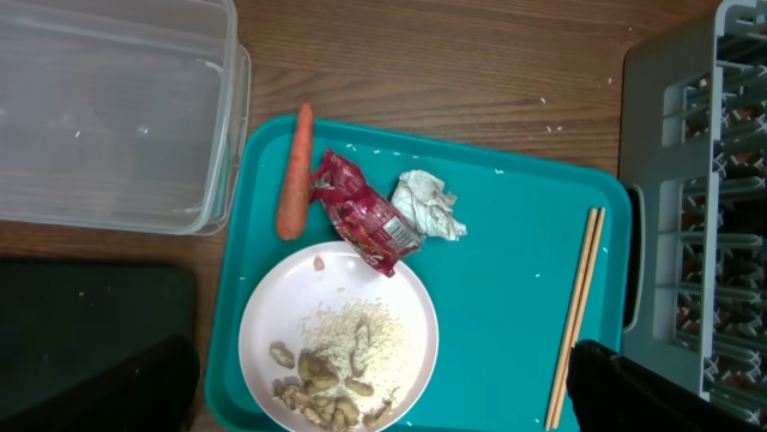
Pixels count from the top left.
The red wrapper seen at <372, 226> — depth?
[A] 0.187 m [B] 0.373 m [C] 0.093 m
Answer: [B]
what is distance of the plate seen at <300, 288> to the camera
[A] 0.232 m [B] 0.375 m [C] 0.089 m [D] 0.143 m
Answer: [B]
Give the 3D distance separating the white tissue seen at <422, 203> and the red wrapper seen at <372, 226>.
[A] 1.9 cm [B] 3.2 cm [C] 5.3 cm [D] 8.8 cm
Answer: [C]
